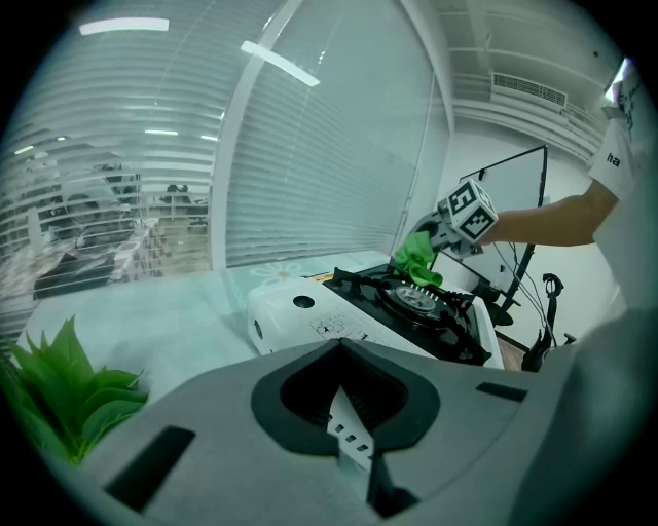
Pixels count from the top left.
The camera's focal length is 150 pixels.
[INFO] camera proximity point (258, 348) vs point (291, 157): Point (258, 348)
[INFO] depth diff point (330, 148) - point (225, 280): 15 centimetres
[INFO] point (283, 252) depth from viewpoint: 48 centimetres
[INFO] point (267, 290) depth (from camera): 16 centimetres
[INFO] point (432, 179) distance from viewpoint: 130 centimetres
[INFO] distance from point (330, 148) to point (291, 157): 15 centimetres
